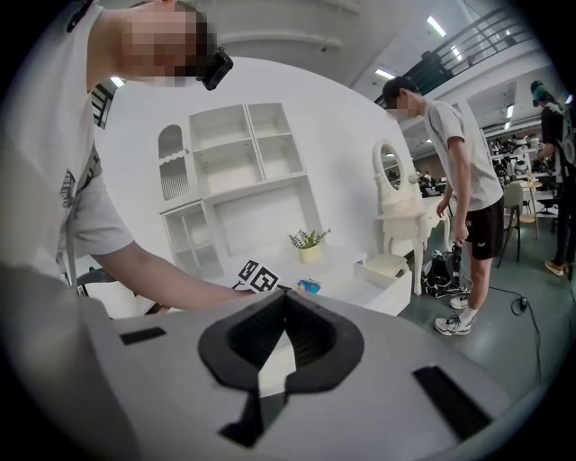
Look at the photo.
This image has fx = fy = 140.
(1) Of the box at <309, 285> and the spot at <370, 120>, which sits deeper in the scene?
Solution: The spot at <370, 120>
(2) How far off is the spot at <263, 257> from whoever took this picture? (Unit: mm) A rough figure will do. Don't use digits.
Solution: One thousand thirty-five millimetres
(3) what is distance of the spot at <217, 265> to the camera
(Unit: mm) A rough figure will do. Don't use digits.
Solution: Nine hundred seventy millimetres
(4) I want the one farther from the camera, the spot at <395, 308> or the spot at <328, 182>.
Solution: The spot at <328, 182>
